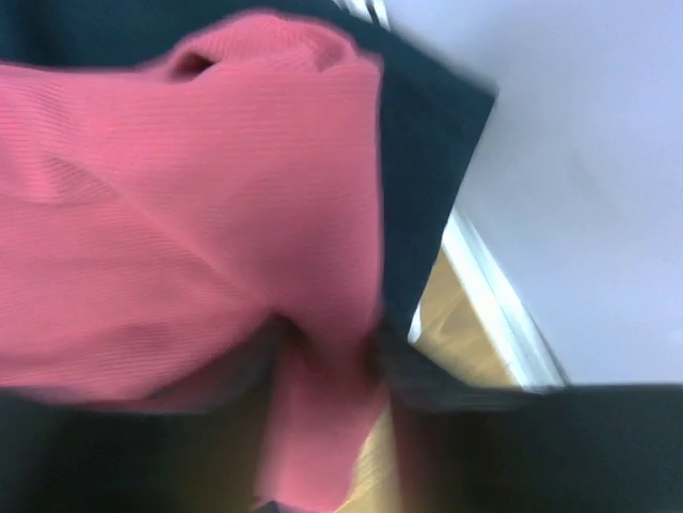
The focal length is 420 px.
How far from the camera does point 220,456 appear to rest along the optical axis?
2.41 inches

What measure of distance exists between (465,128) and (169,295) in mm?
148

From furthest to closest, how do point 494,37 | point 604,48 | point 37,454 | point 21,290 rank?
point 494,37, point 604,48, point 21,290, point 37,454

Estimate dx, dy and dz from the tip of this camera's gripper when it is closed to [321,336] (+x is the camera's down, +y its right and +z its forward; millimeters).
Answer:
(3, -1, -27)

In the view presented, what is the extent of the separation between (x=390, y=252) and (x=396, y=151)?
0.153 feet

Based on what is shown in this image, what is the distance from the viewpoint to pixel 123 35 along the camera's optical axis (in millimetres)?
160

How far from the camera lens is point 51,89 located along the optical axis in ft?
0.34

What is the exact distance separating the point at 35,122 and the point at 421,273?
0.16 meters

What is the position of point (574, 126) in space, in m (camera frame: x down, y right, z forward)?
(-0.054, 0.094, 0.169)

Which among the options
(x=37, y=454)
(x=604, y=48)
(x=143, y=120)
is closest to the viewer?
(x=37, y=454)

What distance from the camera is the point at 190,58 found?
4.43 inches

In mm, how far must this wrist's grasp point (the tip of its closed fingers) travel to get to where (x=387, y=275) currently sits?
60

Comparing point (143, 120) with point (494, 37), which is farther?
point (494, 37)

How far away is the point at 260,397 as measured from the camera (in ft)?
0.29

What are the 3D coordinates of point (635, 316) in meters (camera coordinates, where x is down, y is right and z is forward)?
(0.027, 0.139, 0.199)

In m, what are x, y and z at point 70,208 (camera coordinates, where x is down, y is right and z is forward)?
(-0.014, -0.076, 0.117)

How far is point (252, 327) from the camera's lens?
12.5cm

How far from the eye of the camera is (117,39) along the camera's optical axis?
0.16m

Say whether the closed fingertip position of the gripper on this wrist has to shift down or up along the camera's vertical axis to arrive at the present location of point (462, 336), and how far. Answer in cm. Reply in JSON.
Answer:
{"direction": "down", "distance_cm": 3.1}

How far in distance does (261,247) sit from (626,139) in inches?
5.43

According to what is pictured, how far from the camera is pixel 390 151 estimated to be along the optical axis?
189mm

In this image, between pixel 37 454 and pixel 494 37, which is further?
pixel 494 37

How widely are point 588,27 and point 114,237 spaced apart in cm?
16.7

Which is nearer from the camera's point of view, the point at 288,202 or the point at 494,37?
the point at 288,202

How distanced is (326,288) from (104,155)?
0.07 meters

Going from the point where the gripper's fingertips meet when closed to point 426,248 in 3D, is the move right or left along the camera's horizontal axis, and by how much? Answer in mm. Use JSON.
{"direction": "right", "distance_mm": 46}

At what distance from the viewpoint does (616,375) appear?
235mm
